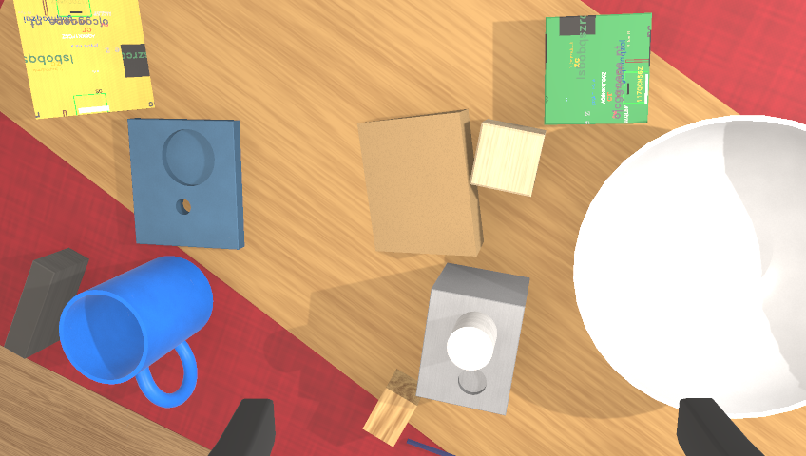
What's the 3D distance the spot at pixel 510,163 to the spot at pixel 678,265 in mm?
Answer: 133
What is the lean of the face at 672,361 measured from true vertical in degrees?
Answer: 32
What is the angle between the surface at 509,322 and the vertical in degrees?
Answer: 90
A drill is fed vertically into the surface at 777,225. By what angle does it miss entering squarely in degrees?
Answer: 13
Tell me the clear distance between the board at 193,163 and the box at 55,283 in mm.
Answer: 52
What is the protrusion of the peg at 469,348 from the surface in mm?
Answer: 29
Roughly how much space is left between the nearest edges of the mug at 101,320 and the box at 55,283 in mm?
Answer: 43
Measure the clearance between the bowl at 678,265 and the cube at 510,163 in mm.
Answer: 37
